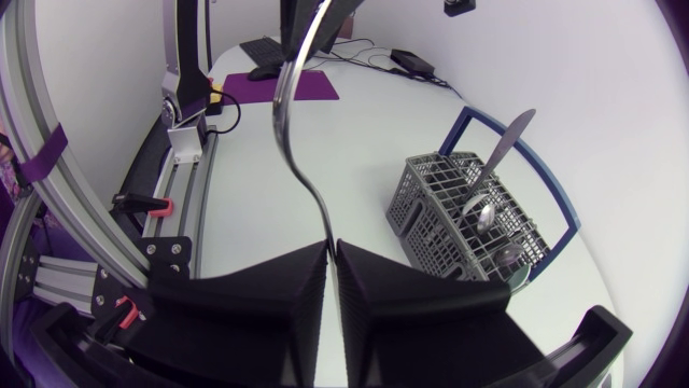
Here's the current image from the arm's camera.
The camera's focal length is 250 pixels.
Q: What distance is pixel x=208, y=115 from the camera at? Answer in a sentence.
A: Pixel x=208, y=115 lies at roughly 21.9 in from the camera.
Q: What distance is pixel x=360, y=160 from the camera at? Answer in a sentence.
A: Pixel x=360, y=160 lies at roughly 19.5 in from the camera.
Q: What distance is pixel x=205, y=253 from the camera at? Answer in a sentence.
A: Pixel x=205, y=253 lies at roughly 12.1 in from the camera.
